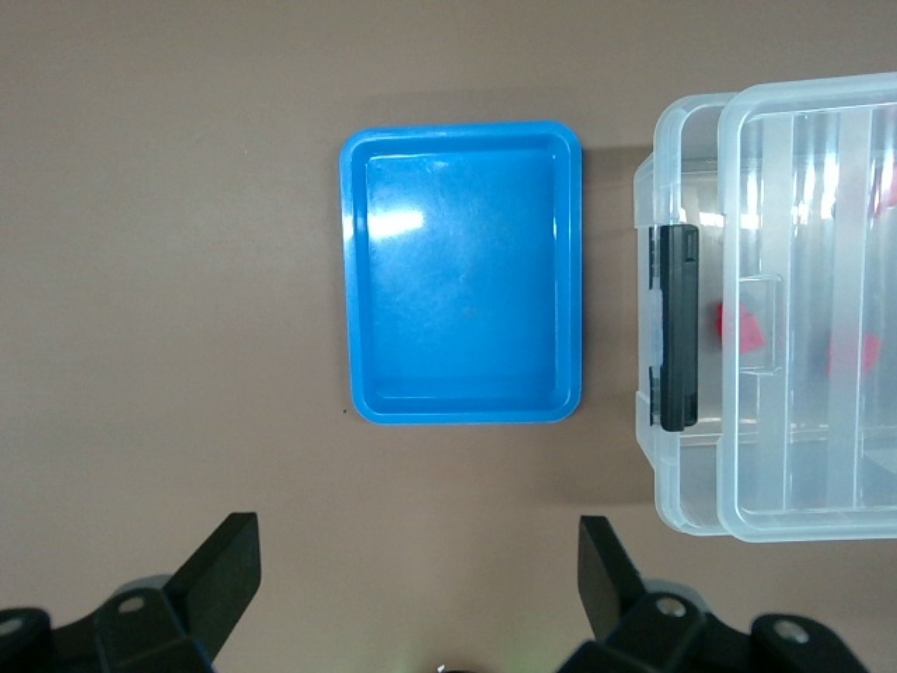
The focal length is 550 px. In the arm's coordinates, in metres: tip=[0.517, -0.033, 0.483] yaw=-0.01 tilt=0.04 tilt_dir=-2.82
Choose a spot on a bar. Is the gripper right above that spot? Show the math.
Bar: at (679, 330)
Spot straight below the gripper: (462, 352)
Error right in the image ≈ 0.191 m
Error up in the image ≈ 0.038 m
Image right, in the arm's axes = (cos(yaw), sin(yaw)) = (cos(-0.01), sin(-0.01)) = (1.000, -0.010)
Image up, in the arm's axes = (-sin(yaw), cos(yaw)) = (0.010, 1.000)
Move = error right × image right + error up × image up = 0.191 × (1.000, -0.010) + 0.038 × (0.010, 1.000) = (0.191, 0.036) m
Target = tip + move = (0.517, -0.033) + (0.191, 0.036) = (0.708, 0.003) m
Length of the move = √(0.191² + 0.036²) = 0.194 m
Lined up (within 0.02 m)? 0.194 ≥ 0.02, so no
